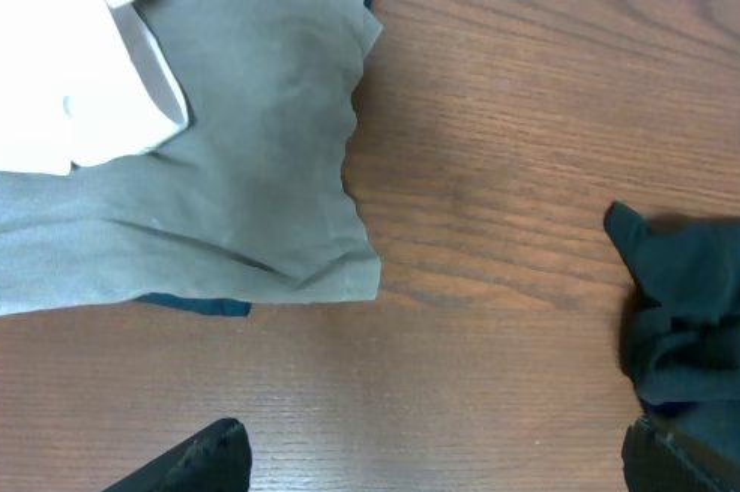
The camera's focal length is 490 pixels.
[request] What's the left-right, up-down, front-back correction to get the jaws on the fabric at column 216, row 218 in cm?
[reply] left by 9.4, then up by 0.1, then forward by 12.3
